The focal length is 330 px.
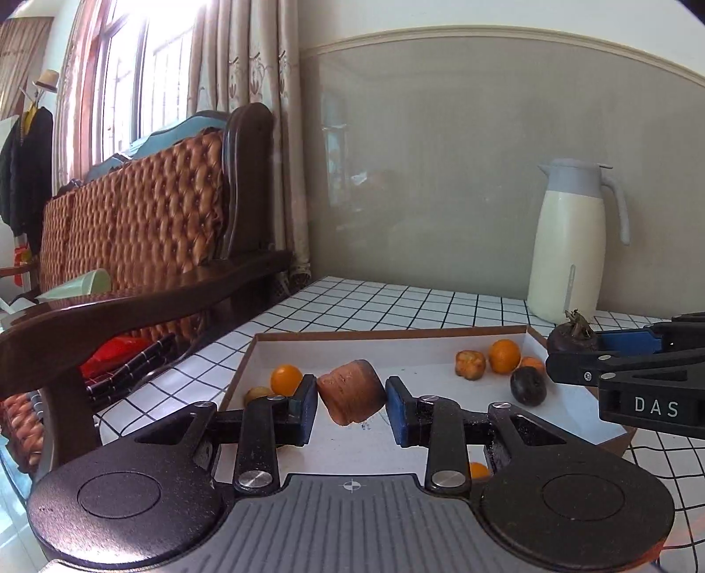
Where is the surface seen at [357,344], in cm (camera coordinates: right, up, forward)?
(0.5, -4.5, 36.6)

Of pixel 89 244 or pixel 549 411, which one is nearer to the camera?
pixel 549 411

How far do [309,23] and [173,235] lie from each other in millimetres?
622

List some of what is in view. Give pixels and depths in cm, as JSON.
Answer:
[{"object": "white tray", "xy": [397, 348], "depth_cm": 37.0}, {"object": "brown fruit", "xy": [350, 392], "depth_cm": 13.8}]

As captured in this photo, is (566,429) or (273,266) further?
(273,266)

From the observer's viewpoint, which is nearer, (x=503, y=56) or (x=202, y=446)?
(x=202, y=446)

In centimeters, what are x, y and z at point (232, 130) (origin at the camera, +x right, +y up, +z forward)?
(-24.1, 35.1, 56.7)

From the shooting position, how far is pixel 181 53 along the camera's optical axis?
2.870 ft

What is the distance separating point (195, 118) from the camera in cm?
66.6

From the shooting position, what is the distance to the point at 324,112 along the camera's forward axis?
65.4 centimetres

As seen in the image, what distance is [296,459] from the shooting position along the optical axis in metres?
0.244

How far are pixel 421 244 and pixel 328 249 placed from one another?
22.1cm

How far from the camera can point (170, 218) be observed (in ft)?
2.129

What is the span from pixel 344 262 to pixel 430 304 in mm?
258

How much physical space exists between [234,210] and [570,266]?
0.616m

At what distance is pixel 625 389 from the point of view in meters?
0.097

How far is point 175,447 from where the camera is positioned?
6.6 cm

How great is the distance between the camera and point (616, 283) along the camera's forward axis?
513 mm
